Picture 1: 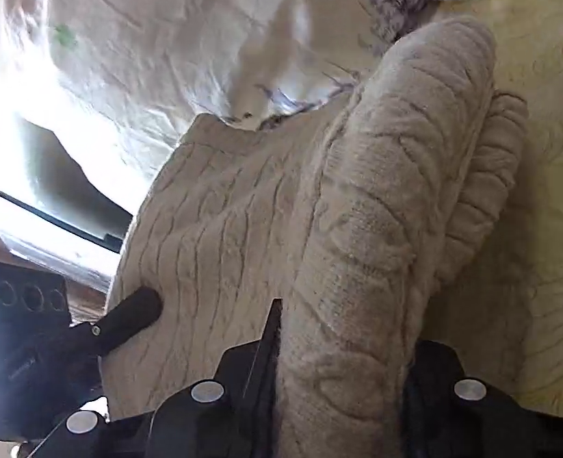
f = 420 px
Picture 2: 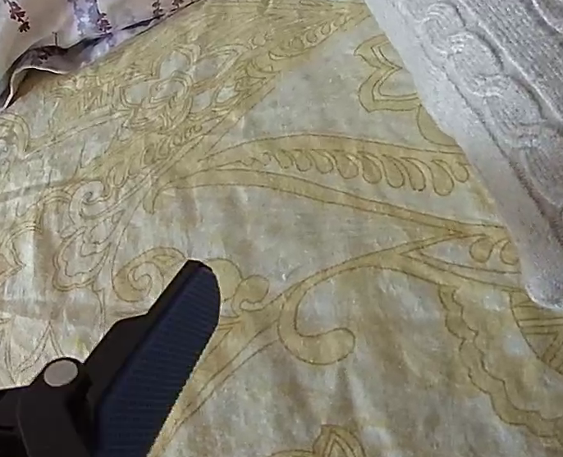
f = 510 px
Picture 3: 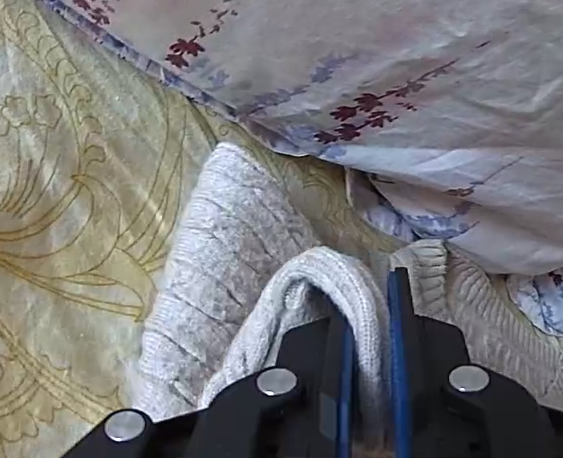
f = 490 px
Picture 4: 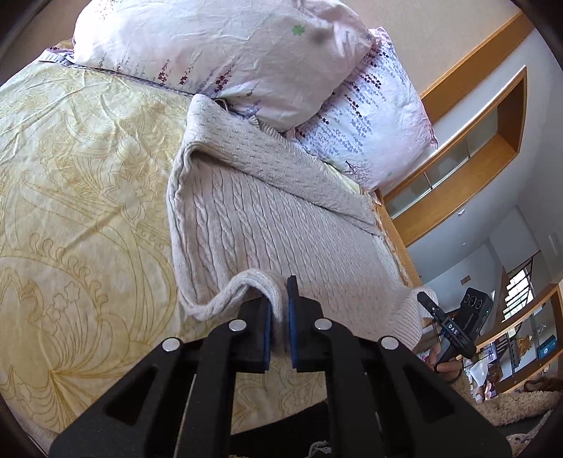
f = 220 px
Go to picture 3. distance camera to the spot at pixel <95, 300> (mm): 136
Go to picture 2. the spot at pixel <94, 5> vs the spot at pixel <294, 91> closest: spot at pixel <294, 91>
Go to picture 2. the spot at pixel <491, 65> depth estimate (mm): 115
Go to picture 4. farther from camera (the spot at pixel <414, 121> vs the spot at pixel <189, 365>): spot at pixel <414, 121>
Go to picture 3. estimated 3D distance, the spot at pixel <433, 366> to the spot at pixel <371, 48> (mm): 92
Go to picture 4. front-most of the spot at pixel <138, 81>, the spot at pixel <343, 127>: spot at pixel <138, 81>
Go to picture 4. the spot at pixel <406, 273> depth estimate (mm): 554
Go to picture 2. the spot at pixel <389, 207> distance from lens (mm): 160
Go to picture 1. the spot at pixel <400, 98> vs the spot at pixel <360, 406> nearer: spot at pixel <360, 406>
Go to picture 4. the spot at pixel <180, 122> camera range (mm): 248
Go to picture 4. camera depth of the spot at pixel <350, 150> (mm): 523
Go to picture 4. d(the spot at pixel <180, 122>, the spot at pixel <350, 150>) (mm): 430
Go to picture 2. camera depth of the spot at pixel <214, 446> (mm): 134
